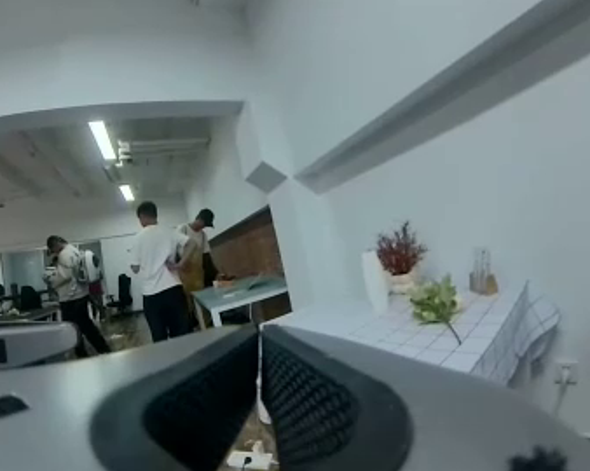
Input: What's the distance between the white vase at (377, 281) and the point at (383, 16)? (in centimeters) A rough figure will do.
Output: 104 cm.
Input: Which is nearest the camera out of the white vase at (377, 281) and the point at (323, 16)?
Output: The white vase at (377, 281).
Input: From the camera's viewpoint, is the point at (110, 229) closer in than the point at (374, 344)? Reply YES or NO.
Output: NO.
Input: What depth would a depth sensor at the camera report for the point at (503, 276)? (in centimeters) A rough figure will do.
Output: 86 cm.
